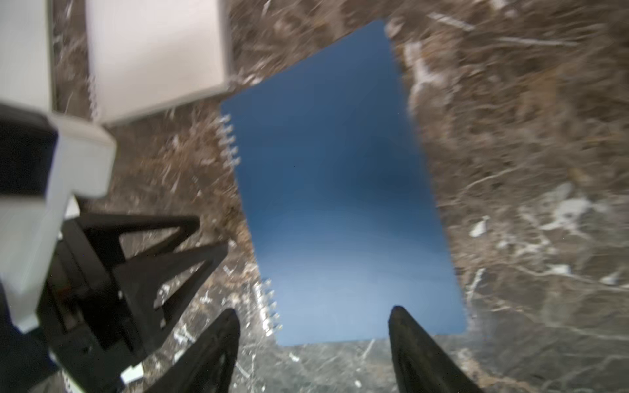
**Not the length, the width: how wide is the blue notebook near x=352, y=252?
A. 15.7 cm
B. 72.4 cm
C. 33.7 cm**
A

